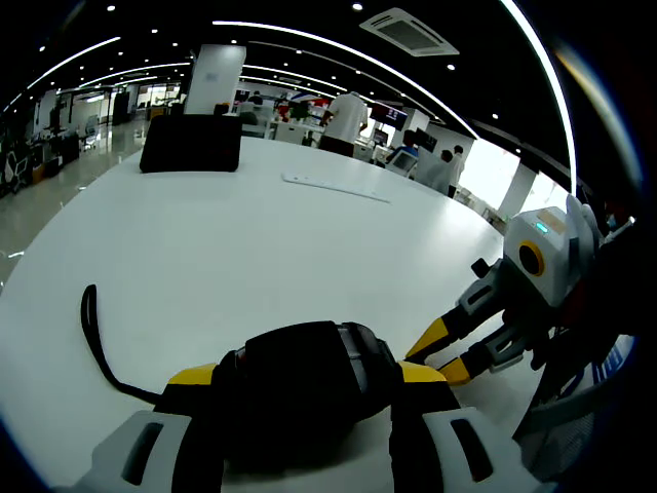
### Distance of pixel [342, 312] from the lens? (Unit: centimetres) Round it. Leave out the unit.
20

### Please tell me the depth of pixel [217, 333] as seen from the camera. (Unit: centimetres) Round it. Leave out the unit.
15

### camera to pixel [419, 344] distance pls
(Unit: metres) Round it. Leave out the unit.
0.17

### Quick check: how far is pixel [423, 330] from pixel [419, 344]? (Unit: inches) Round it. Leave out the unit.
2

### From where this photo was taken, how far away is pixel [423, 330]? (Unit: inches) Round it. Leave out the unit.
8

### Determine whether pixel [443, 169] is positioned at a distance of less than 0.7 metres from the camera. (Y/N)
N

